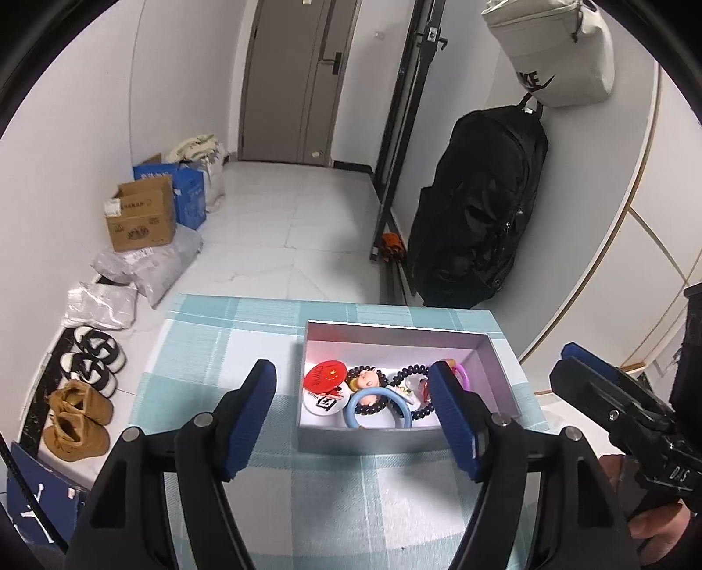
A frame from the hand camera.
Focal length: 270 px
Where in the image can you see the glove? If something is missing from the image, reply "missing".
missing
